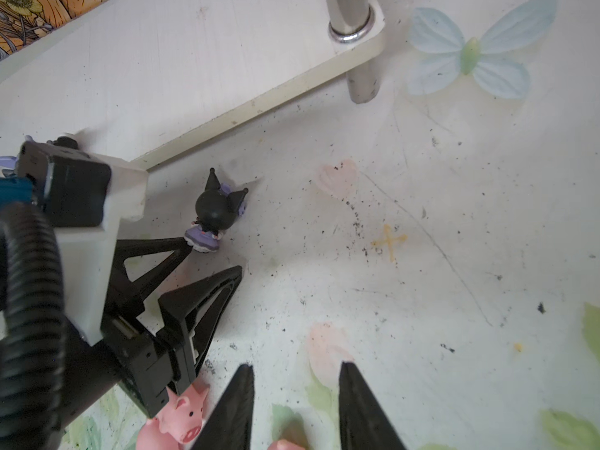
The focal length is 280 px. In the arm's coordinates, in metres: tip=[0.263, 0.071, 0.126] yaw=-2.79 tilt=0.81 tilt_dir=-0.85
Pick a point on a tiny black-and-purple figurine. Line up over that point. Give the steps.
Tiny black-and-purple figurine: at (218, 204)
Going straight down, the gripper lands at: (350, 338)
Error right in the picture ~ -0.101 m
Error up in the picture ~ 0.099 m
Picture right, in the arm's axes = (cos(yaw), sin(yaw)) = (cos(-2.79), sin(-2.79)) = (-0.939, -0.344)
Picture up, in the arm's axes = (-sin(yaw), cos(yaw)) = (0.344, -0.939)
Move = error right * picture right + error up * picture up = -0.101 * (-0.939, -0.344) + 0.099 * (0.344, -0.939) = (0.129, -0.058) m
Target = tip + move = (0.263, 0.071) + (0.129, -0.058) = (0.392, 0.013) m
Distance to move = sqrt(0.129**2 + (-0.058)**2) = 0.141 m
Already lined up (within 0.02 m)? 0.141 >= 0.02, so no
